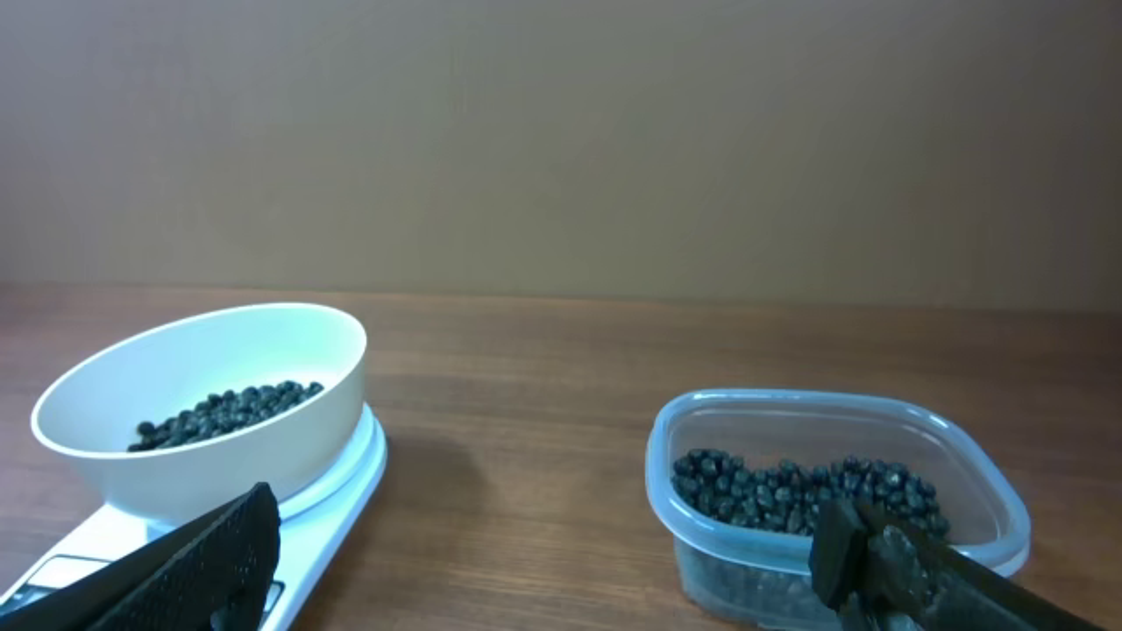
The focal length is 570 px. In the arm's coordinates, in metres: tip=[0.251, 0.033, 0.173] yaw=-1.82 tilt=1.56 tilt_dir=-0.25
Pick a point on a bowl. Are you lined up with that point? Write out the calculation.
Bowl: pixel (255, 344)
Where the gripper would land if lowered straight down: below the image
Gap right in the image ≈ -0.217 m
Gap up in the image ≈ 0.278 m
Image right, in the arm's axes = (cos(yaw), sin(yaw)) = (cos(-1.82), sin(-1.82)) = (-0.247, -0.969)
Image up, in the arm's axes = (-sin(yaw), cos(yaw)) = (0.969, -0.247)
Move = gap right × image right + gap up × image up = -0.217 × (-0.247, -0.969) + 0.278 × (0.969, -0.247) = (0.323, 0.142) m
Target = tip + move = (0.251, 0.033) + (0.323, 0.142) = (0.574, 0.175) m
Distance to move = √(0.323² + 0.142²) = 0.353 m
Lined up (within 0.02 m)? 0.353 ≥ 0.02, so no
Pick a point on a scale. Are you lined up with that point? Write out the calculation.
Scale: pixel (321, 510)
Where the gripper would land if lowered straight down: below the image
Gap right in the image ≈ -0.143 m
Gap up in the image ≈ 0.176 m
Image right, in the arm's axes = (cos(yaw), sin(yaw)) = (cos(-1.82), sin(-1.82)) = (-0.247, -0.969)
Image up, in the arm's axes = (-sin(yaw), cos(yaw)) = (0.969, -0.247)
Move = gap right × image right + gap up × image up = -0.143 × (-0.247, -0.969) + 0.176 × (0.969, -0.247) = (0.206, 0.095) m
Target = tip + move = (0.251, 0.033) + (0.206, 0.095) = (0.457, 0.128) m
Distance to move = √(0.206² + 0.095²) = 0.227 m
Lined up (within 0.02 m)? 0.227 ≥ 0.02, so no
